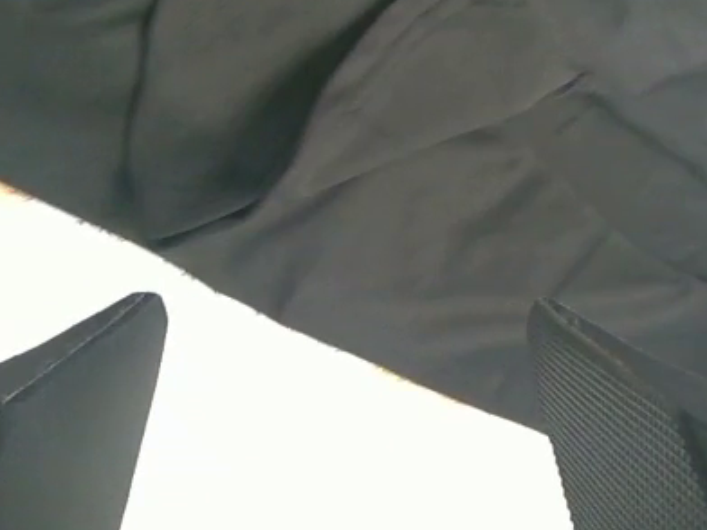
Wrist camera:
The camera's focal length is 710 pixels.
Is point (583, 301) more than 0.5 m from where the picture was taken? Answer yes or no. No
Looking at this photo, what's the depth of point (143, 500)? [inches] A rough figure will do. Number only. 10
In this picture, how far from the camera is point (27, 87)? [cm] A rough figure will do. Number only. 18
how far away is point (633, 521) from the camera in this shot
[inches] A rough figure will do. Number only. 4
